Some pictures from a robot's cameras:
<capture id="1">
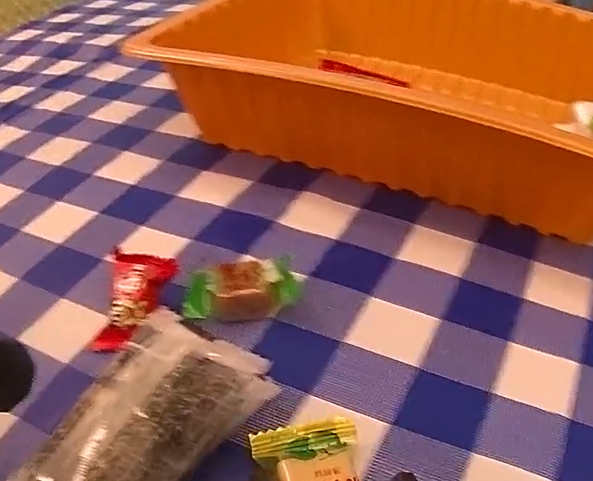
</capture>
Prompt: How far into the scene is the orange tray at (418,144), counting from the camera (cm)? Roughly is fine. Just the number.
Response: 27

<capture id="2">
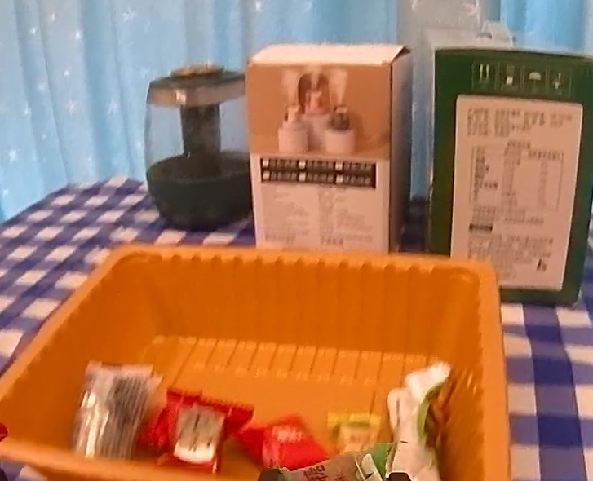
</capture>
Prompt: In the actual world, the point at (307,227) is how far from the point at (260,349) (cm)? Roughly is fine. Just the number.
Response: 18

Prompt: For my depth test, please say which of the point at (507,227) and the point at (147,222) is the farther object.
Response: point at (147,222)

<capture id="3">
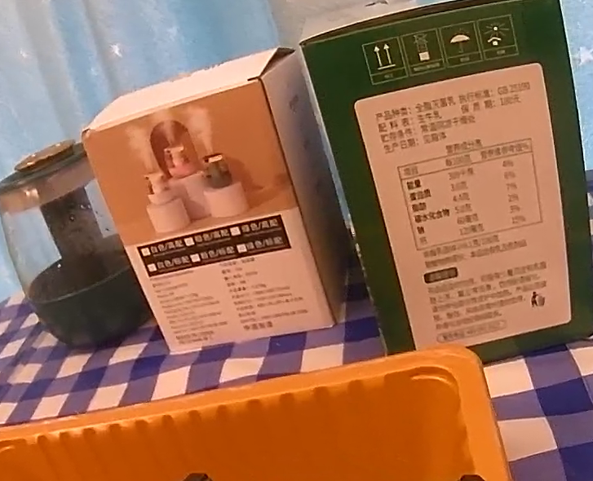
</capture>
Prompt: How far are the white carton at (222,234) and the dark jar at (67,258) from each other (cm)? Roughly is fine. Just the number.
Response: 17

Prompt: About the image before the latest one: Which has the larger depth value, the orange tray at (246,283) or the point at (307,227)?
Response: point at (307,227)

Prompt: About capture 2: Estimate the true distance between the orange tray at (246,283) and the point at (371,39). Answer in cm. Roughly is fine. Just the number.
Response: 55

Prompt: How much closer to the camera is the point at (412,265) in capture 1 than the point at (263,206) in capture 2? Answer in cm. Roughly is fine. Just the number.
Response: 34

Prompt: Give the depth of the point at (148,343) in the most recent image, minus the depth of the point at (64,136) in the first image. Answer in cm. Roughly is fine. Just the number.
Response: 13

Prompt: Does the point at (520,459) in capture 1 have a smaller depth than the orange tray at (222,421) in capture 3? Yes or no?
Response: yes

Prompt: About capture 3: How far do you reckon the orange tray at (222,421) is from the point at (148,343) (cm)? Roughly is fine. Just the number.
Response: 24

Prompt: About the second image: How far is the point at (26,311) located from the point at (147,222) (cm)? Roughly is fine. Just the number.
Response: 21

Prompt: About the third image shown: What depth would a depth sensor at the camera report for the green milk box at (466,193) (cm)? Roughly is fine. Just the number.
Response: 30

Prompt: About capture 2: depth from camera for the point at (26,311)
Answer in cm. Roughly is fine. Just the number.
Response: 51

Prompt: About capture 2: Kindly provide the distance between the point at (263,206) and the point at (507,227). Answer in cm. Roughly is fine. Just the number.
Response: 24

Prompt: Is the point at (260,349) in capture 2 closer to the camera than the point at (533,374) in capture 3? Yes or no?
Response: no

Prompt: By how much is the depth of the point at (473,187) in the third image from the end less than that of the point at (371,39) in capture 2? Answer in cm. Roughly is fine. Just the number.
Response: 58

